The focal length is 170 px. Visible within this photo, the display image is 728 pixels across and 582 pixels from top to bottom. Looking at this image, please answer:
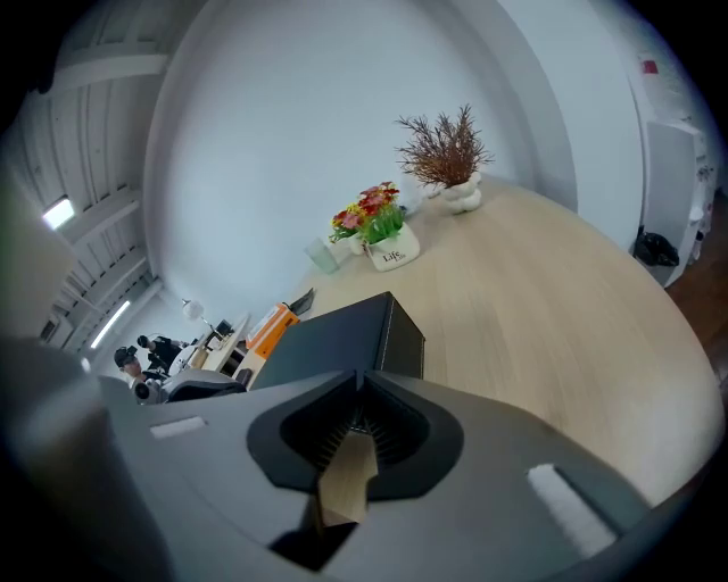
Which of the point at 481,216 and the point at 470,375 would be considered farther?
the point at 481,216

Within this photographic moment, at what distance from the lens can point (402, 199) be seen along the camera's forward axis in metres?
0.77

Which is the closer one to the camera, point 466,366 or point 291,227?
point 466,366

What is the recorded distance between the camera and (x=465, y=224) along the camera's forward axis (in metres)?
0.36

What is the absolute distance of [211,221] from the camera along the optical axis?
1.09m

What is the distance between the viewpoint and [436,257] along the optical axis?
1.133 ft

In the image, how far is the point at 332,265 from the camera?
0.63 metres

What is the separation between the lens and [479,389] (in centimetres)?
13.9

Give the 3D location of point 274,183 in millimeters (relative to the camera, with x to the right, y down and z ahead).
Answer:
(-513, -598, 836)

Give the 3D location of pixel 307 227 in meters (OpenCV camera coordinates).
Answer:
(-0.341, -0.361, 0.983)

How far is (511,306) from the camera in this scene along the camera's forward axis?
17.6 cm

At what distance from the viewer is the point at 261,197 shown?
90.9 centimetres

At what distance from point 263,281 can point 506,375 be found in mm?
1623

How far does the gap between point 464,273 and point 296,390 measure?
288mm

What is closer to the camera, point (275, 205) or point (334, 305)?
point (334, 305)

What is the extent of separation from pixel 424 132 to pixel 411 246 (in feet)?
0.92

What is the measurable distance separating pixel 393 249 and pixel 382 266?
0.176 feet

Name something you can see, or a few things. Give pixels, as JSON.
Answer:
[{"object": "box", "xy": [331, 335]}]
